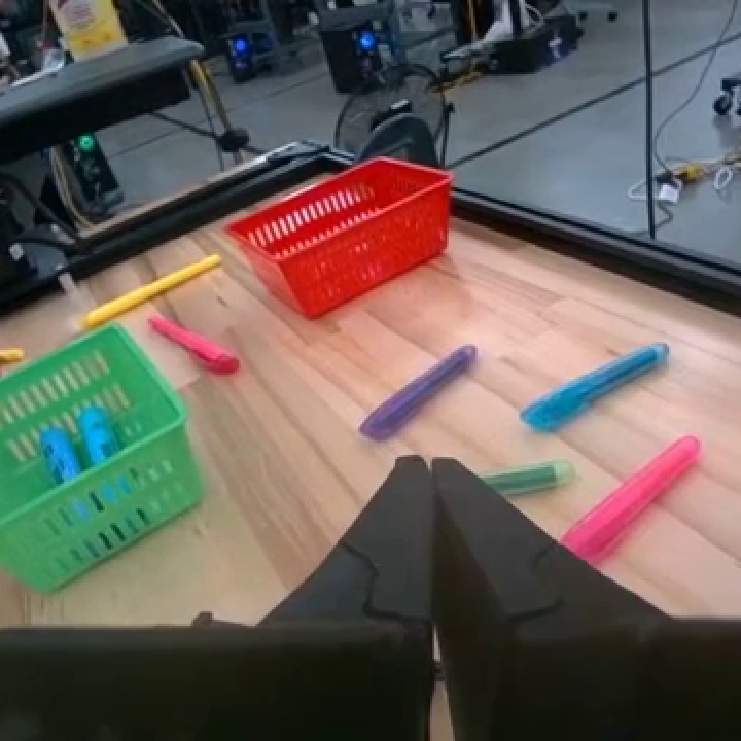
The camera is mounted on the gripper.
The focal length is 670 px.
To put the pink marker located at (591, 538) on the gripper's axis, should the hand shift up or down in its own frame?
Move down.
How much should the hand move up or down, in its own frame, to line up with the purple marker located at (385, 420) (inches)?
It's 3.6 in down in the gripper's frame.
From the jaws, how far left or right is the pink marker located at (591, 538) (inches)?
Maybe 3.1 in right.
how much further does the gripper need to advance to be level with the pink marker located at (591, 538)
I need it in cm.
Something like 12.5 cm.
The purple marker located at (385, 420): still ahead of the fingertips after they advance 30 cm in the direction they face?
no
